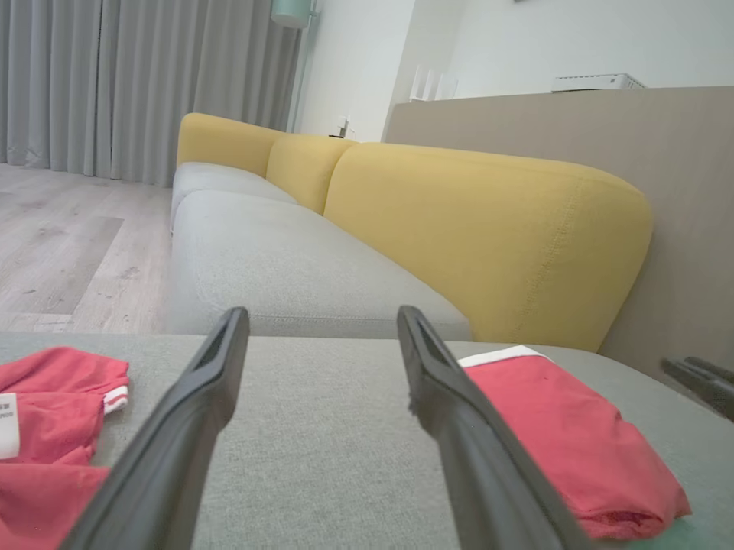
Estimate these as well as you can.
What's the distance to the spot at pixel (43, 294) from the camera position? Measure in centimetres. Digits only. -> 101
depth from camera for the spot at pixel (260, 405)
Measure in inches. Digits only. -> 11
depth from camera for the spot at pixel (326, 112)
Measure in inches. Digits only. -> 102
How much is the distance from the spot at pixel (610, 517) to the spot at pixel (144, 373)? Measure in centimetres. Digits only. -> 36
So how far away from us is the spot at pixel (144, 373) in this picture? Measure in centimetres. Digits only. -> 29
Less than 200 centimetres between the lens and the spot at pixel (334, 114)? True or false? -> False.
